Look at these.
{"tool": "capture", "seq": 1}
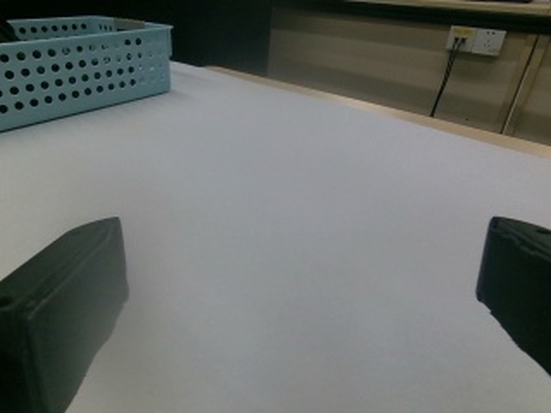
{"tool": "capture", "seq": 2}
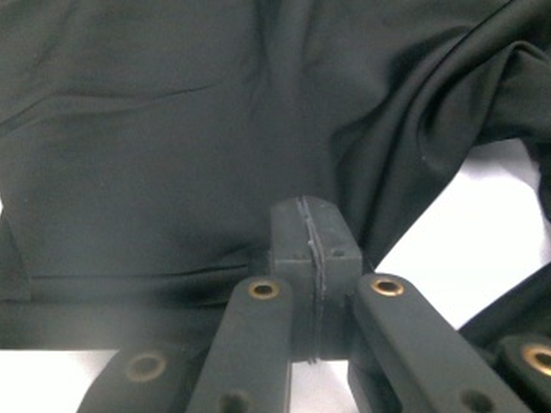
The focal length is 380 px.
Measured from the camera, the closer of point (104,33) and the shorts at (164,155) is the shorts at (164,155).
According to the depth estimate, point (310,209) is 9cm from the camera.
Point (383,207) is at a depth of 12cm.
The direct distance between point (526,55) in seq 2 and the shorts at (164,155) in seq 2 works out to 13cm.
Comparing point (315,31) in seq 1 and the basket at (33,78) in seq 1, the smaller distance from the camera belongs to the basket at (33,78) in seq 1.
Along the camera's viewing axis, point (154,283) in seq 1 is 21cm out.
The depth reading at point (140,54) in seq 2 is 15cm.
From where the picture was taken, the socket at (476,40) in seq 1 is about 128cm away.
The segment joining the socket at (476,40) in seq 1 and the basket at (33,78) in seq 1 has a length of 136cm.
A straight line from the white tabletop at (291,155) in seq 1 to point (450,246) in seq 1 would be 17cm long.
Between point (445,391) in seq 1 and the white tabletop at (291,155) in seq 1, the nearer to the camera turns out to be point (445,391) in seq 1.
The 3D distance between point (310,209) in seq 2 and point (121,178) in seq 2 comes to 7cm.
